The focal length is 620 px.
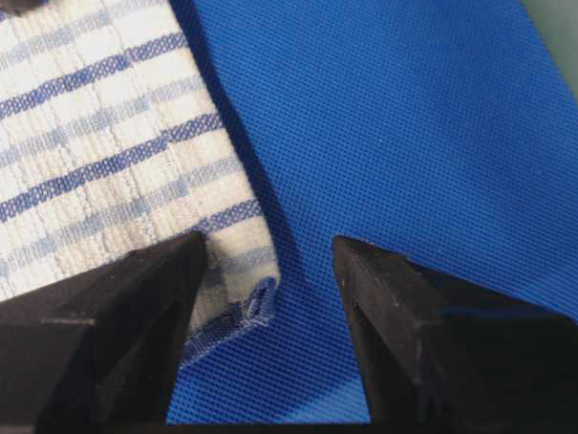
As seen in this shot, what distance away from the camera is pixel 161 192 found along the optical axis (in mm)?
168

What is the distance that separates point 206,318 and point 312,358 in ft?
0.10

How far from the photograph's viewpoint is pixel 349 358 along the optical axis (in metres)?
0.17

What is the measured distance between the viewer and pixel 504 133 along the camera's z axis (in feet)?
0.64

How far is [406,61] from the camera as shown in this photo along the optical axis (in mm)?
196

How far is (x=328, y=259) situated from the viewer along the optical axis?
17.5cm

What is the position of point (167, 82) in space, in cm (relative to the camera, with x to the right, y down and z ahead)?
(-3.4, -3.8, 17.5)

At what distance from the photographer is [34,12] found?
0.17 meters

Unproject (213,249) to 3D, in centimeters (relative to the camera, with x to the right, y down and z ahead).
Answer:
(-2.0, 0.9, 16.7)

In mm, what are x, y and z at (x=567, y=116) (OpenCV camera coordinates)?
(89, -32, 200)

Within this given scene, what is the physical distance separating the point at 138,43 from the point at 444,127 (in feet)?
0.31

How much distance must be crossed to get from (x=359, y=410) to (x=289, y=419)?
1.9cm

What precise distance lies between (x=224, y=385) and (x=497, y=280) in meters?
0.08

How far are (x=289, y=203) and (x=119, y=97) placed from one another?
0.183ft

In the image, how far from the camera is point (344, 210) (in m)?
0.18

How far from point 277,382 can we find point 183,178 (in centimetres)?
6.1

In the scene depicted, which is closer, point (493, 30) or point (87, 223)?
point (87, 223)

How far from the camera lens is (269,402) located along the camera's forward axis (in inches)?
6.49

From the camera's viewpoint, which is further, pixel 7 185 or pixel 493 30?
pixel 493 30

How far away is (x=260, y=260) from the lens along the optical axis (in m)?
0.17
